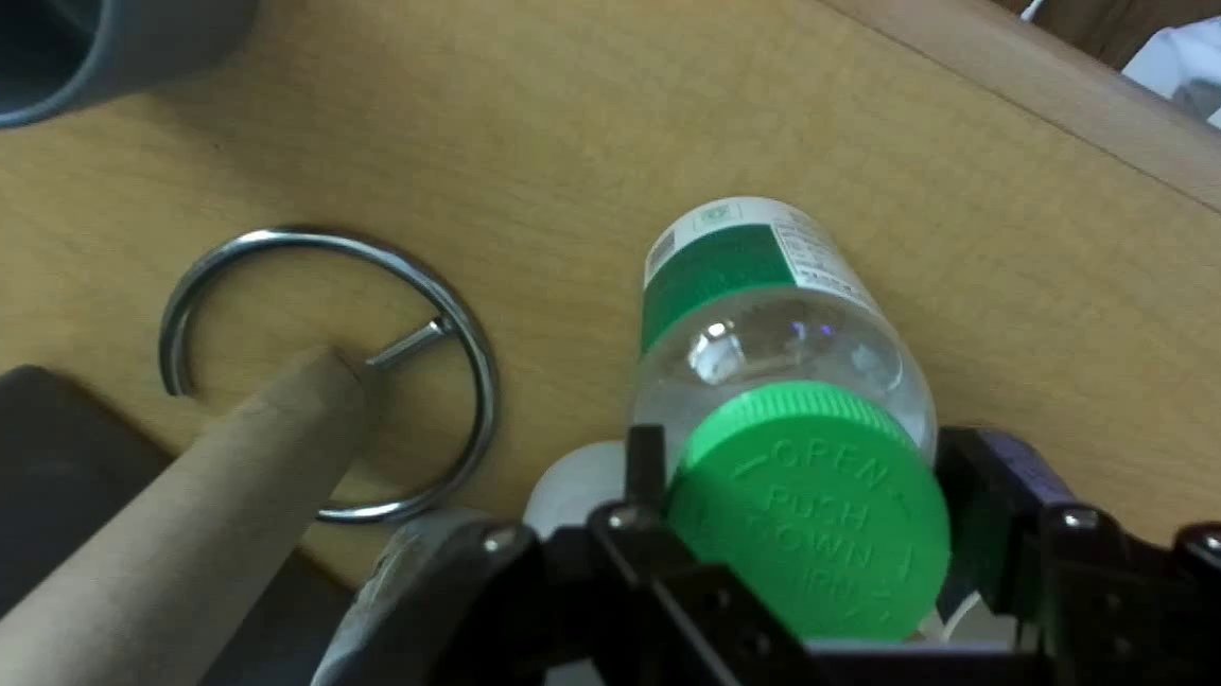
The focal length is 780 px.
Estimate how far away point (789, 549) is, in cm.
14.9
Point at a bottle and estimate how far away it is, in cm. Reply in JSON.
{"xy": [747, 340], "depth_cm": 17.6}
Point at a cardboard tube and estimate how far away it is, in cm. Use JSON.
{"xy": [91, 661], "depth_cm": 16.4}
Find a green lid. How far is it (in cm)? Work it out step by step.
Pixel: (807, 505)
Edge pixels: (707, 417), (934, 596)
Apparent size = √((934 - 707)² + (596 - 417)²) = 289 px
Physical size ≈ 5.6 cm
Depth = focal length × physical size / apparent size = 780 × 5.6 / 289 = 15.1 cm
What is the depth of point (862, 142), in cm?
28.2
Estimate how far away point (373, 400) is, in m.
0.304
